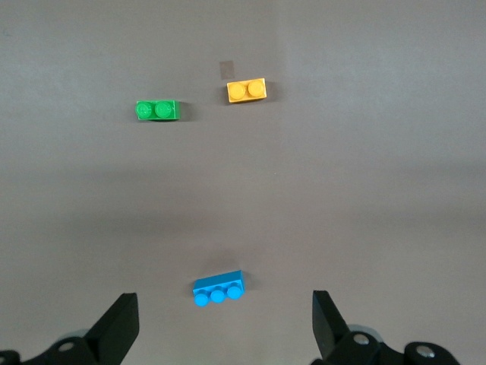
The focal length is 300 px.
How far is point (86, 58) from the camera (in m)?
0.504
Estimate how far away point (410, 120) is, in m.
0.529
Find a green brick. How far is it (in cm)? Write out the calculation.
Position in the image: (147, 109)
Edges: (135, 109), (179, 109)
Apparent size = 179 - 135 = 44 px
Actual size ≈ 7.0 cm
Distance from the camera = focal length × actual size / apparent size = 300 × 7.0 / 44 = 47.7 cm
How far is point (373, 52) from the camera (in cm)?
50.5
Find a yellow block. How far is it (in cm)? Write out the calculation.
Position in the image: (247, 90)
Edges: (227, 93), (265, 88)
Apparent size = √((265 - 227)² + (93 - 88)²) = 38 px
Actual size ≈ 6.2 cm
Distance from the camera = focal length × actual size / apparent size = 300 × 6.2 / 38 = 48.9 cm
